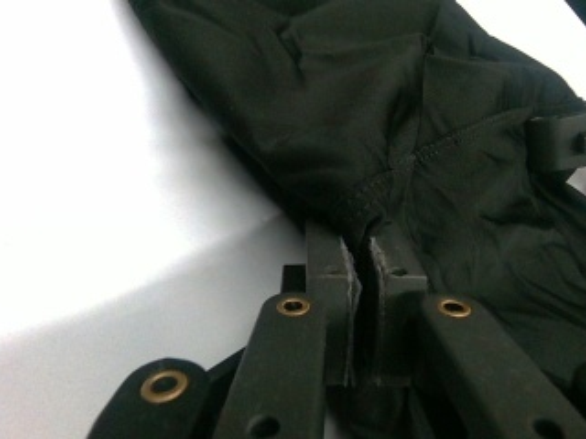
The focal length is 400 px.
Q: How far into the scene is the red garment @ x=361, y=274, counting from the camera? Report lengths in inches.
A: I don't see any red garment in this image.
Q: Point to the black garment.
A: x=400, y=128
